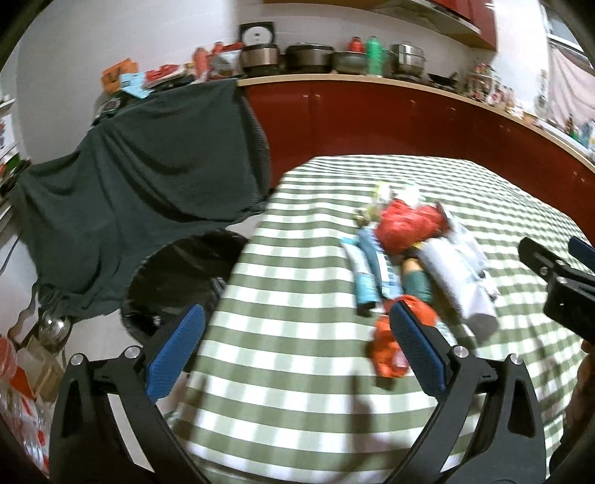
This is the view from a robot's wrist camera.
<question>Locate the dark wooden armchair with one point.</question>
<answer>I can't answer that: there isn't a dark wooden armchair in the photo.</answer>
<question>Please estimate how far the point at 463,362 lies from the black bin near 178,275. Reply in plain English.</question>
<answer>Around 41.1 cm, point to point.</answer>
<question>Please give distance of the point at 318,400 from the point at 475,286. Reply in plain English.</question>
<answer>Around 14.7 cm.</answer>
<question>Camera distance of the point at 400,71? Reply in plain English.</question>
<answer>I'd say 128.7 cm.</answer>
